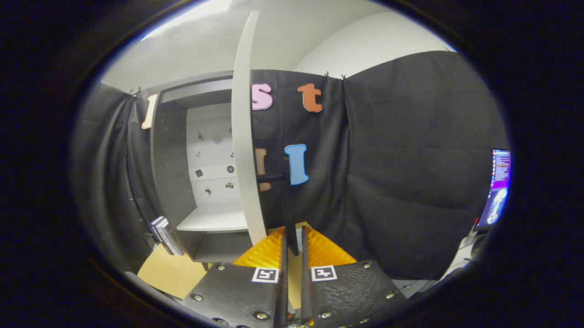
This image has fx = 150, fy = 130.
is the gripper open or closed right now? it looks nearly closed, with just a narrow gap between the fingers.
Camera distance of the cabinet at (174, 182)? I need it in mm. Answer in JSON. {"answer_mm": 457}
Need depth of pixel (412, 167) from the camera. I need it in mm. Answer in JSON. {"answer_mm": 611}
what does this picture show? a fisheye view from a gripper facing an open cabinet, with colorful letters on a black curtain beside it.
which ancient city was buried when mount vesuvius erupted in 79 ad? pompeii
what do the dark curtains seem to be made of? black fabric
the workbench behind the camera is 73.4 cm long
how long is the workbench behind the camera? it's 73.4 cm long.
